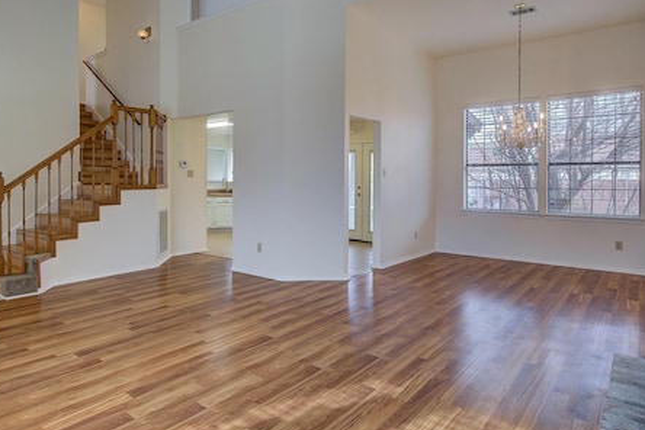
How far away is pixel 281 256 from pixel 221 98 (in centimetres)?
231

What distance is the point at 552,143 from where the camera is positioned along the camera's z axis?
22.1 ft

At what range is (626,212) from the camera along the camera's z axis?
6365mm

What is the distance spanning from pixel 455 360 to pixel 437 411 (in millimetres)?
751

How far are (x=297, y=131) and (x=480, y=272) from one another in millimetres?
3107

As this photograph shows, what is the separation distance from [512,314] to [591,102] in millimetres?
3745

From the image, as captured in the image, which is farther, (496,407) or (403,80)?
(403,80)

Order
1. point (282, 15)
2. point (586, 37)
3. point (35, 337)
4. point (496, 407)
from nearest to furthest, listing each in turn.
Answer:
point (496, 407) < point (35, 337) < point (282, 15) < point (586, 37)

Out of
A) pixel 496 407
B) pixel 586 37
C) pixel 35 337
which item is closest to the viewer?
pixel 496 407

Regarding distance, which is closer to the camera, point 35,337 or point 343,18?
point 35,337

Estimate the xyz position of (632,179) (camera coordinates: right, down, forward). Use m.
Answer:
(4.02, -0.50, 6.30)

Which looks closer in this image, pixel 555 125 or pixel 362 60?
pixel 362 60

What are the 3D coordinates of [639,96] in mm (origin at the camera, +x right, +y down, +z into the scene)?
(4074, -1568, 6155)

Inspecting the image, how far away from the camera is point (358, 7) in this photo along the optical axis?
523cm

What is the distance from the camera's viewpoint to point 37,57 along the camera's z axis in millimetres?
5376

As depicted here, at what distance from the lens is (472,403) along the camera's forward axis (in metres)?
2.72

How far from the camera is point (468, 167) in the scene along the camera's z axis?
7427mm

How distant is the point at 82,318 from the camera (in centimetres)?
375

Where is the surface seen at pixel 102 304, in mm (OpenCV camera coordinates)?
(-2175, 878, 4171)

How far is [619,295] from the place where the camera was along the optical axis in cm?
522

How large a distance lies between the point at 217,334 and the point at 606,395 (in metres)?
2.58

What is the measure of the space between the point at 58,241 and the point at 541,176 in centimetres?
658

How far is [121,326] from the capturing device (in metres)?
3.62
